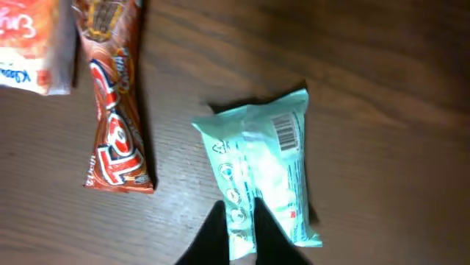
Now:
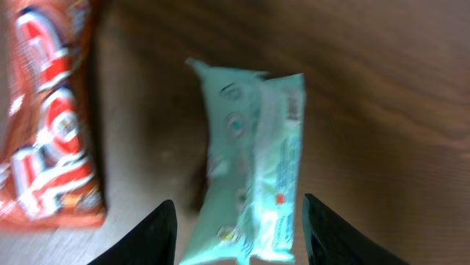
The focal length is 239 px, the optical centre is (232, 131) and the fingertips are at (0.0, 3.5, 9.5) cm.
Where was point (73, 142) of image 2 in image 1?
[125, 145]
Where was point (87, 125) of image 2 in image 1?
[137, 128]
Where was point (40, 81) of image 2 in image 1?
[105, 104]
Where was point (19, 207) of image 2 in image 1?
[104, 178]
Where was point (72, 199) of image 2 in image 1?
[131, 177]
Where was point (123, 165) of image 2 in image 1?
[165, 153]
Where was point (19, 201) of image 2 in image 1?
[103, 175]
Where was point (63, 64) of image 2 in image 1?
[114, 95]
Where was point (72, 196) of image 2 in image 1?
[130, 175]
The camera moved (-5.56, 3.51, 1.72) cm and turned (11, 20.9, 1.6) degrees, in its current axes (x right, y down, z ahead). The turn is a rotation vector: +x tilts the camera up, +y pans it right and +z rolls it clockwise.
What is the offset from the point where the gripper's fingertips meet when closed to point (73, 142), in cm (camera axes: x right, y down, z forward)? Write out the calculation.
In image 1: (125, 145)
Lens distortion: small
Without the rotation = (125, 145) rotated by (-11, -20.9, -1.6) degrees = (-14, 210)
Parallax in x = -14 - 73 = -87 px
Pixels from centre = -14 - 232 = -246 px
Depth = (focal length · move right - pixels from centre · move ahead) / parallax = (239 · (-5.56) - (-246) · 1.72) / (-87) = (-1328.84 - (-423.12)) / (-87) = -905.72 / (-87) = 10.4 cm
Right of the camera = (x - centre x) · depth / focal length = (73 - 232) · 10.4 / 239 = -6.9 cm
Down from the camera = (y - centre y) · depth / focal length = (142 - 131) · 10.4 / 239 = 0.5 cm
From the fingertips = (right, down, depth) - fingertips = (-6.9, 0.5, 10.4) - (0.0, 3.5, 9.5) = (-6.9, -3.0, 0.9) cm
Would the fingertips close on that exact spot? no
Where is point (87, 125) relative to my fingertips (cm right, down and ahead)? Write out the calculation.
In image 1: (137, 128)
Lens distortion: small
Without the rotation = (137, 128) rotated by (-11, -20.9, -1.6) degrees = (9, 185)
Parallax in x = 9 - 87 = -78 px
Pixels from centre = 9 - 232 = -223 px
Depth = (focal length · move right - pixels from centre · move ahead) / parallax = (239 · (-5.56) - (-223) · 1.72) / (-78) = (-1328.84 - (-383.56)) / (-78) = -945.28 / (-78) = 12.1 cm
Right of the camera = (x - centre x) · depth / focal length = (87 - 232) · 12.1 / 239 = -7.3 cm
Down from the camera = (y - centre y) · depth / focal length = (125 - 131) · 12.1 / 239 = -0.3 cm
From the fingertips = (right, down, depth) - fingertips = (-7.3, -0.3, 12.1) - (0.0, 3.5, 9.5) = (-7.3, -3.8, 2.6) cm
Would the fingertips close on that exact spot? no
